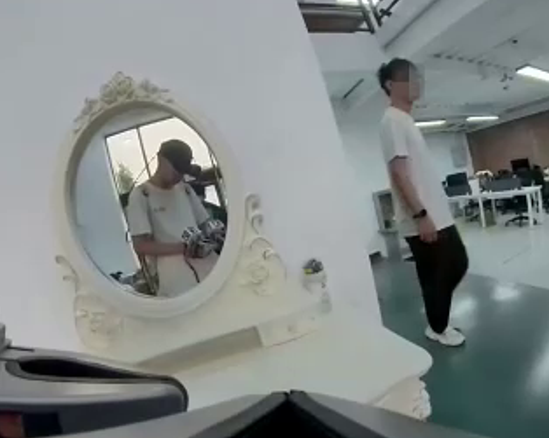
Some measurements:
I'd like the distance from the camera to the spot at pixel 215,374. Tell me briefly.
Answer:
22.6 inches.
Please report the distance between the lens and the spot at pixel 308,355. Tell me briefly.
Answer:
I'd say 22.1 inches.
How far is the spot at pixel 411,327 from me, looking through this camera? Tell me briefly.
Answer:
About 72.6 inches.
